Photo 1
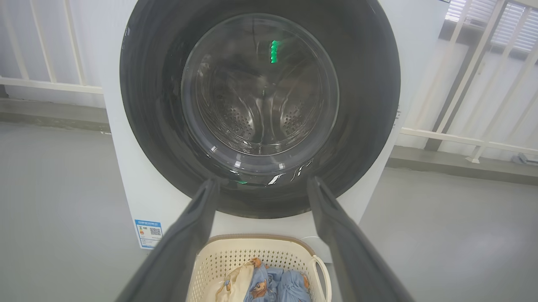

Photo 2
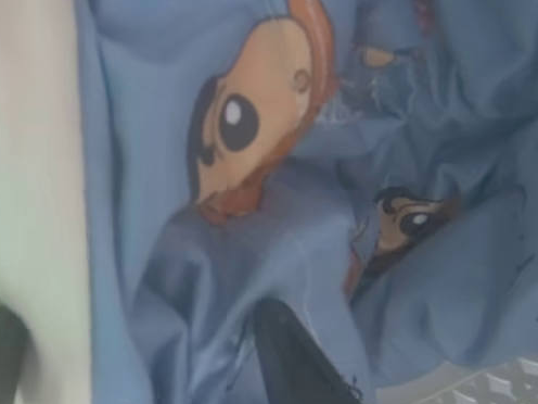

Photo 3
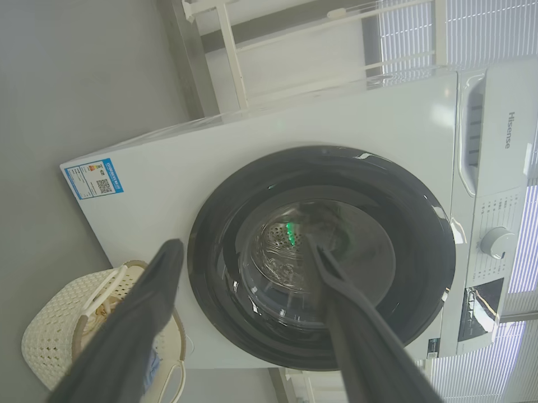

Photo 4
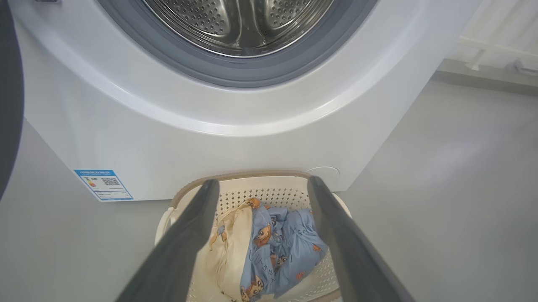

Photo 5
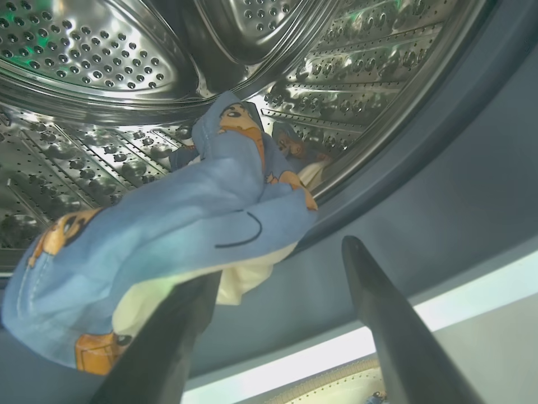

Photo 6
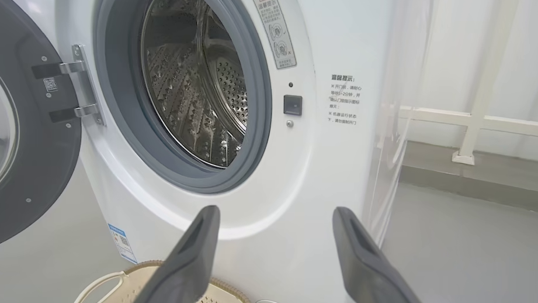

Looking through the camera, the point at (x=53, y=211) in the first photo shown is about 0.678 m away.
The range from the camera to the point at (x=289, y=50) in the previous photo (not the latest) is 0.373 m.
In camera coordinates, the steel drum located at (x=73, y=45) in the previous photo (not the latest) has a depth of 0.321 m.
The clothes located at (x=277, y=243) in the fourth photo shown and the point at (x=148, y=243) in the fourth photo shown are 0.266 m apart.
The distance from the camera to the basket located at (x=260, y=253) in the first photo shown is 0.556 m.
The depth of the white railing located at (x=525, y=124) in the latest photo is 0.965 m.
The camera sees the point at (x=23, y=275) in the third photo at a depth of 0.416 m.
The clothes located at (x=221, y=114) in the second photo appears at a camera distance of 0.092 m.
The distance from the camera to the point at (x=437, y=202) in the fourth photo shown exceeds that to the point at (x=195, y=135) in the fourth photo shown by 0.271 m.
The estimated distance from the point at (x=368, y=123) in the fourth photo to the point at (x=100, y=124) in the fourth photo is 0.433 m.
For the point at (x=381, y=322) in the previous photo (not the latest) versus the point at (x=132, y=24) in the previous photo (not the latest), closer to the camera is the point at (x=381, y=322) in the previous photo (not the latest).
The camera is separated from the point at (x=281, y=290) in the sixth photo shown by 0.440 m.
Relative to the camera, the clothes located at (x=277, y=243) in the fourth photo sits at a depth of 0.415 m.
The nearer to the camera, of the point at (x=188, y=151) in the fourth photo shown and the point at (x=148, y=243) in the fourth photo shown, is the point at (x=188, y=151) in the fourth photo shown.
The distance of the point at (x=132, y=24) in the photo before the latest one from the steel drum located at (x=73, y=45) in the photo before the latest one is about 0.069 m.
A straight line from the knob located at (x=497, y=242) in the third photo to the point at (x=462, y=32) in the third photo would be 1.380 m long.
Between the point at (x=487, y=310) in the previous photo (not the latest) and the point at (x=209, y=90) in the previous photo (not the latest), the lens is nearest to the point at (x=487, y=310) in the previous photo (not the latest).
